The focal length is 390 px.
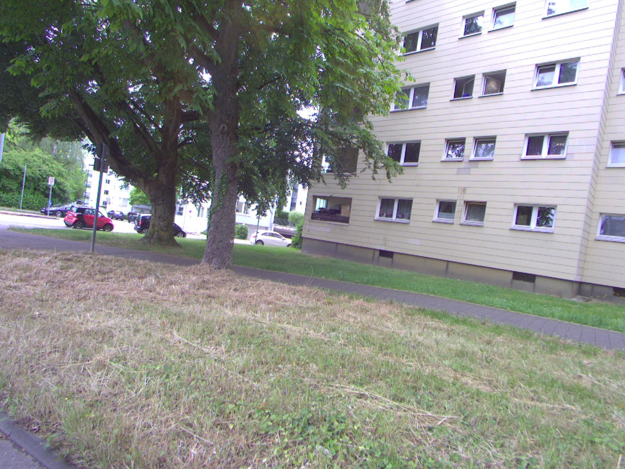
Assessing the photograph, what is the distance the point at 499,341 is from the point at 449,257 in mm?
11515

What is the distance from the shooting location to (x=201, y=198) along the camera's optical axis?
852 inches

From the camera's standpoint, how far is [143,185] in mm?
15261

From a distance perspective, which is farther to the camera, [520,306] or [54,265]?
[520,306]

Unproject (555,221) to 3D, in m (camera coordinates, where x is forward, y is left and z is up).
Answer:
(14.37, -8.99, 0.47)

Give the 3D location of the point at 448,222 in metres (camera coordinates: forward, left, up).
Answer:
(17.12, -6.01, 0.52)

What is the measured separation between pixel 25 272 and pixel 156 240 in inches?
351

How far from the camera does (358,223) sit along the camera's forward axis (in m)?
20.2

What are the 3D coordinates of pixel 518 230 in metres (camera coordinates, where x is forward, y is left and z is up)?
(15.03, -8.00, 0.17)

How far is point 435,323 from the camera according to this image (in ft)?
20.9

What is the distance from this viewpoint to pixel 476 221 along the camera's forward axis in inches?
647

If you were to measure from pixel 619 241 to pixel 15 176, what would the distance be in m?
46.4

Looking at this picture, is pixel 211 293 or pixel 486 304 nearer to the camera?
pixel 211 293

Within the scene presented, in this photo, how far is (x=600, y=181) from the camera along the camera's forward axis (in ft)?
48.3

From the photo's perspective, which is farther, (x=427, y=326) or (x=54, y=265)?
(x=54, y=265)

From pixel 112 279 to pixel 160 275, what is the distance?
787 mm

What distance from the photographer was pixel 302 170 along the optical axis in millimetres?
16154

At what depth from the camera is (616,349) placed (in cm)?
610

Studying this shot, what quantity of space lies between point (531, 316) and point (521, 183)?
26.0 feet

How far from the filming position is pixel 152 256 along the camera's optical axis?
40.8 ft

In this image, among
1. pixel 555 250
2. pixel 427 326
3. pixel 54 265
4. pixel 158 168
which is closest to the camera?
pixel 427 326

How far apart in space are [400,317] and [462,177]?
482 inches

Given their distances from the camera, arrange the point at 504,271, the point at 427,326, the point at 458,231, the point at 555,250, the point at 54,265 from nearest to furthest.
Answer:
the point at 427,326
the point at 54,265
the point at 555,250
the point at 504,271
the point at 458,231
